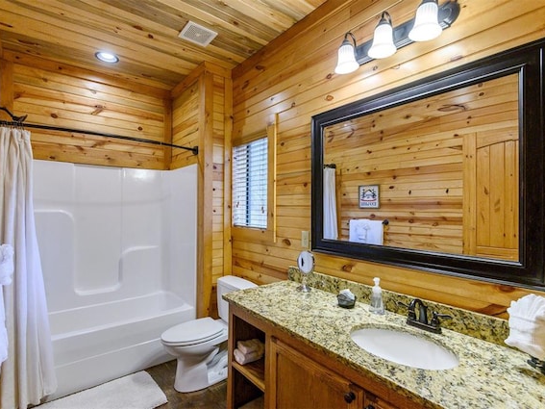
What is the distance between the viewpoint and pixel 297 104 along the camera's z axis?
2108mm

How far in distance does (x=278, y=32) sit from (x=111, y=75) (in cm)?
184

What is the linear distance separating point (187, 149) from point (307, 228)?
1.49 meters

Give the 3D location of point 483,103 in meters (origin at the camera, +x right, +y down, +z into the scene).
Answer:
(0.88, -0.42, 1.20)

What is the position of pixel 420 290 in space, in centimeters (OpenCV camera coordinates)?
(71, 41, 139)

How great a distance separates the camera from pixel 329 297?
1698mm

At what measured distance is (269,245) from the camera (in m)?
2.35

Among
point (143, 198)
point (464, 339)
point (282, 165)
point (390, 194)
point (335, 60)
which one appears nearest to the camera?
point (464, 339)

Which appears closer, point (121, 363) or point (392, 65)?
point (392, 65)

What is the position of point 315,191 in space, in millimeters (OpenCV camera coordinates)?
(286, -89, 1916)

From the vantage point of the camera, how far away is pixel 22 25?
2.14 meters

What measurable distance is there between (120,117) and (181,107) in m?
0.63

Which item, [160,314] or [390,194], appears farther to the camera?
[160,314]

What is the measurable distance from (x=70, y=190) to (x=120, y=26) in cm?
156

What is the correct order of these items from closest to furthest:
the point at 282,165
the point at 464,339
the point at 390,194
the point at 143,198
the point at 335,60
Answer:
1. the point at 464,339
2. the point at 390,194
3. the point at 335,60
4. the point at 282,165
5. the point at 143,198

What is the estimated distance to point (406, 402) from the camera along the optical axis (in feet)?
2.87

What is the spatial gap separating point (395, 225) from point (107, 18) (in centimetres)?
238

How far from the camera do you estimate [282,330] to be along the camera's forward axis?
51.9 inches

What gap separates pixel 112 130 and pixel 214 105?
3.84 ft

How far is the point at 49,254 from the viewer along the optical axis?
8.73 feet

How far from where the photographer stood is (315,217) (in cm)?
191

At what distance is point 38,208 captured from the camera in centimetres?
265

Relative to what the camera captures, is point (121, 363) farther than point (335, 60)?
Yes
